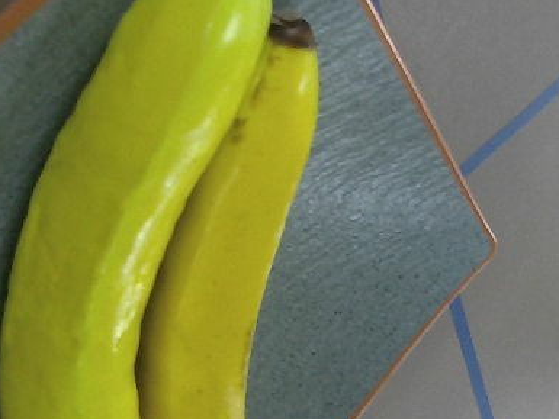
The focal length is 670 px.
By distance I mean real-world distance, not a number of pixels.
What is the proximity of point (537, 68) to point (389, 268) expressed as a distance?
0.182 m

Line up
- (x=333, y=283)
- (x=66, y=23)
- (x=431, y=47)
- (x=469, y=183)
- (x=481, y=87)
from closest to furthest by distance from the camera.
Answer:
(x=66, y=23) → (x=333, y=283) → (x=431, y=47) → (x=481, y=87) → (x=469, y=183)

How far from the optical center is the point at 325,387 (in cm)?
27.1

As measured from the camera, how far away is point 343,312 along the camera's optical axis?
10.46 inches

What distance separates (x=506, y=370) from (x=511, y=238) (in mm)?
112

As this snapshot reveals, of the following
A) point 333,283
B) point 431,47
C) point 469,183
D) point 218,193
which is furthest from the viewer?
point 469,183

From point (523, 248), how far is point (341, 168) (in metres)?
0.243

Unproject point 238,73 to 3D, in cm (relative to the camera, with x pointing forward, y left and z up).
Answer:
(16.7, 1.0, 3.4)

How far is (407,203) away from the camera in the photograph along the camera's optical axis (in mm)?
262

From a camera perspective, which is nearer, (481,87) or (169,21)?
(169,21)

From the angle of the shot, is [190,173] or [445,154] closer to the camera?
[190,173]

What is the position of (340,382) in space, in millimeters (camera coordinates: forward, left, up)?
(275, -25, -69)

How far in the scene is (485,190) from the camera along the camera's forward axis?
1.278ft

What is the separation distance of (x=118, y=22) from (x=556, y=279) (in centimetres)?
40.4

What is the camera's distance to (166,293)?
0.190 metres

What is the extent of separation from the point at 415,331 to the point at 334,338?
43mm

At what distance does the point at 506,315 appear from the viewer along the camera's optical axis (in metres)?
0.455

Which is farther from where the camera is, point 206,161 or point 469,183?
point 469,183

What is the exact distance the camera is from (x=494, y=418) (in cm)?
49.6

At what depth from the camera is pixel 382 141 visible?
244 millimetres

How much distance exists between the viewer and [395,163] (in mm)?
251

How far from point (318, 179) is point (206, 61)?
86 mm

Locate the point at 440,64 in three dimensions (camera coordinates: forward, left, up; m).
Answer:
(0.328, -0.079, 0.072)
